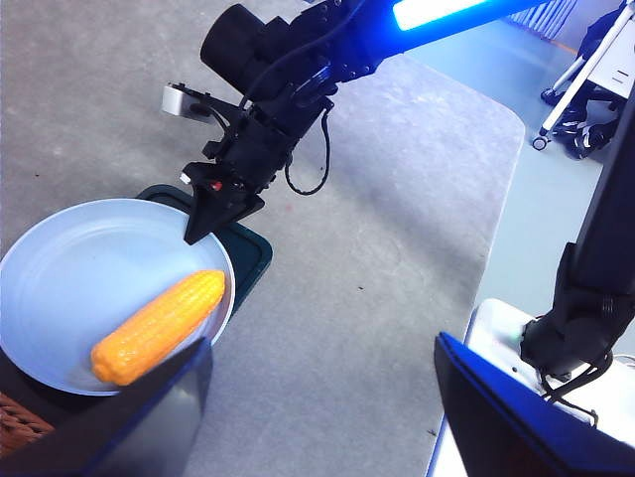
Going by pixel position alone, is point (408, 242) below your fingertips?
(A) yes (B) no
B
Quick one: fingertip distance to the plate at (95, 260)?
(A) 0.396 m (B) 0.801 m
A
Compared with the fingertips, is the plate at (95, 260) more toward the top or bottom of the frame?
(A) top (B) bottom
A
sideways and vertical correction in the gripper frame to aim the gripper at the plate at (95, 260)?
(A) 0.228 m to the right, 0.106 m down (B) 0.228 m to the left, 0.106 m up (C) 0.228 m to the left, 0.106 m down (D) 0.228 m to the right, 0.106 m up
C
